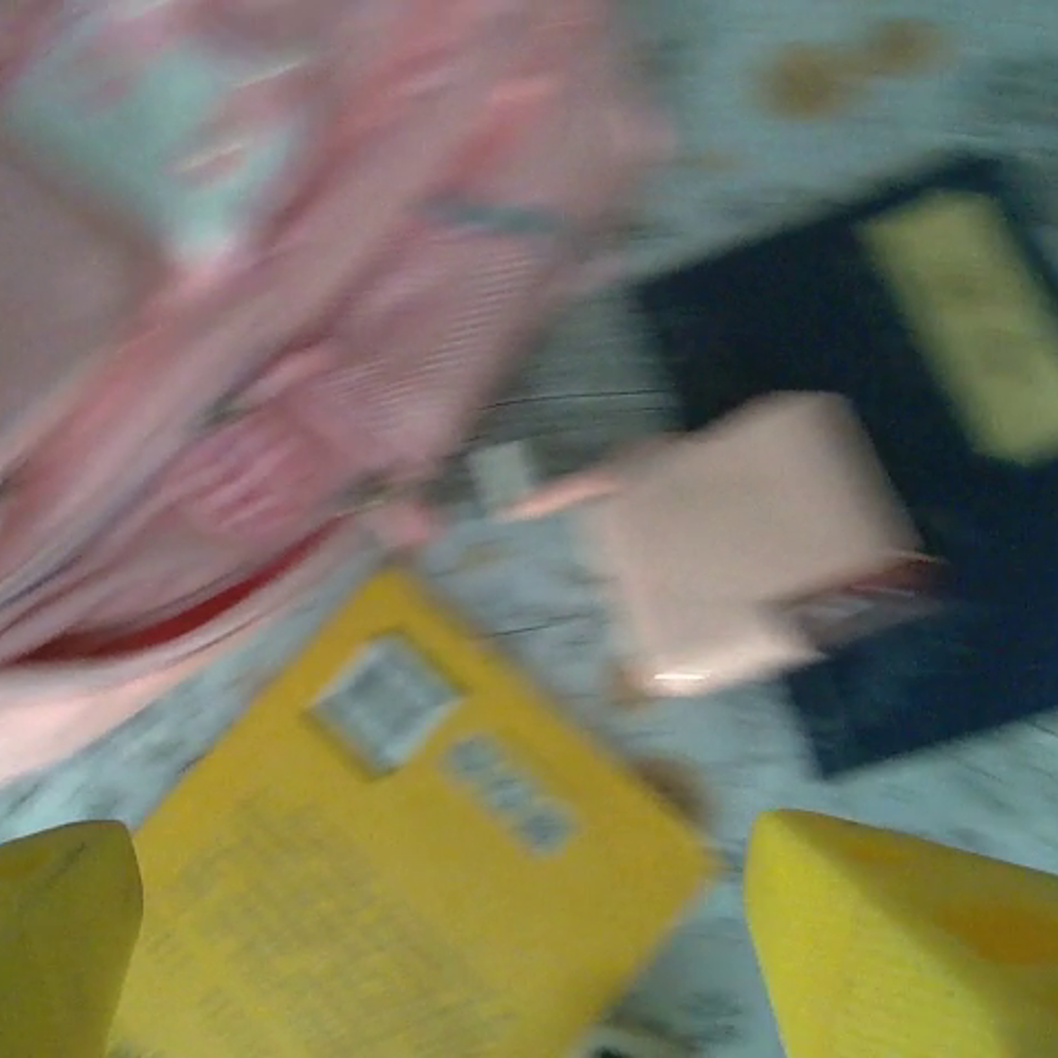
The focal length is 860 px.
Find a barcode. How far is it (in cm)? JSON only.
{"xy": [389, 699], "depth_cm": 28.0}
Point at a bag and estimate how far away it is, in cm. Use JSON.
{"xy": [124, 298], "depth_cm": 27.8}
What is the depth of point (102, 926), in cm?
8.5
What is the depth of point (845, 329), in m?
0.294
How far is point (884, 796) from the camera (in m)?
0.271
